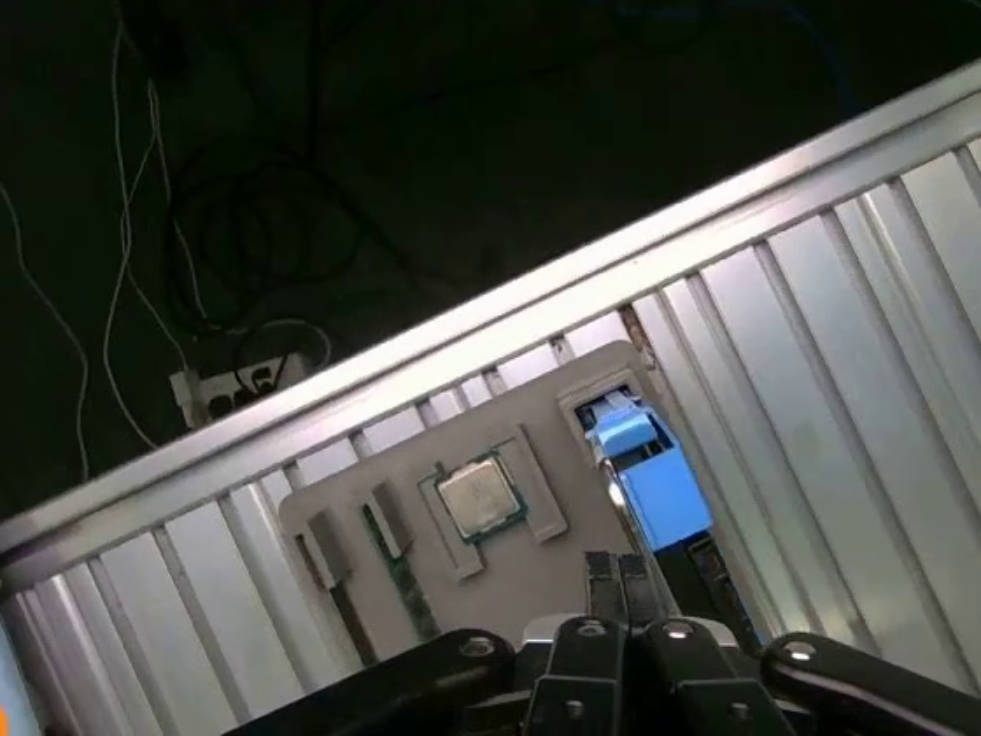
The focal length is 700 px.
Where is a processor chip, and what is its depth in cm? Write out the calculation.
Location: (480, 500)
Edge pixels: (464, 467), (494, 528)
Apparent size = sqrt((494 - 464)^2 + (528 - 467)^2) = 68 px
Actual size: about 3.5 cm
Depth = focal length * actual size / apparent size = 700 * 3.5 / 68 = 36.0 cm
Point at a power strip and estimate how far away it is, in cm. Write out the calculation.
Location: (204, 402)
Edge pixels: (177, 404), (294, 352)
Apparent size = sqrt((294 - 177)^2 + (404 - 352)^2) = 128 px
Actual size: about 21.0 cm
Depth = focal length * actual size / apparent size = 700 * 21.0 / 128 = 114.8 cm
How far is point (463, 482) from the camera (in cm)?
34.8
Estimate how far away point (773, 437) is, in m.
0.369
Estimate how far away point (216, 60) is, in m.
1.210
